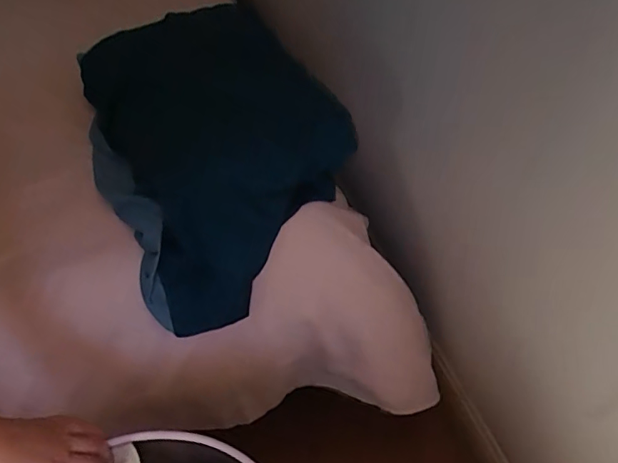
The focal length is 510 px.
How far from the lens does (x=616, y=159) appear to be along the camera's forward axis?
62.2 centimetres

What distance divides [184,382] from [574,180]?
23.13 inches

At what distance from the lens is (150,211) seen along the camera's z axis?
651 millimetres

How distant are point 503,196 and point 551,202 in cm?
6.6

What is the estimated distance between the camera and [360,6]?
0.817 meters

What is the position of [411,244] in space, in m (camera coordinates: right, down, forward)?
(0.190, 0.024, 0.950)

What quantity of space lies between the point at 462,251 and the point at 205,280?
17.88 inches

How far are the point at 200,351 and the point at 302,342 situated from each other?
14.6 centimetres

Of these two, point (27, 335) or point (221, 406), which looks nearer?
point (27, 335)

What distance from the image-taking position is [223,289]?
66.4 centimetres

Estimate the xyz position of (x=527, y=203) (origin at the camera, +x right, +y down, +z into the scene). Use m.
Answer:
(0.316, -0.040, 0.746)

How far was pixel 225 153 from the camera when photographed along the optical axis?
0.730 m

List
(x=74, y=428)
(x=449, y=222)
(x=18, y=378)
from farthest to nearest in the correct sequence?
(x=449, y=222) > (x=18, y=378) > (x=74, y=428)

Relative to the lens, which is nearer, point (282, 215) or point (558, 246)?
point (282, 215)

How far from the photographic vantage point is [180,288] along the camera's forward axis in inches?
25.95

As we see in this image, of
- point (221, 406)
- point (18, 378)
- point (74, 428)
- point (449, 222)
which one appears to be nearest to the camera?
point (74, 428)

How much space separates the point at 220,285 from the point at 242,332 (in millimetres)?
73

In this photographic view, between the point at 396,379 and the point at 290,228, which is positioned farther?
the point at 396,379

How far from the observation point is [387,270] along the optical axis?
773 millimetres

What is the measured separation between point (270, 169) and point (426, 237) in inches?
13.81

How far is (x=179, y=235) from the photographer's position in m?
0.653

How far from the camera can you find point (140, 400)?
2.256ft

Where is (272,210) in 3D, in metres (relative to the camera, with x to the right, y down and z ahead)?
(-0.047, -0.027, 0.666)
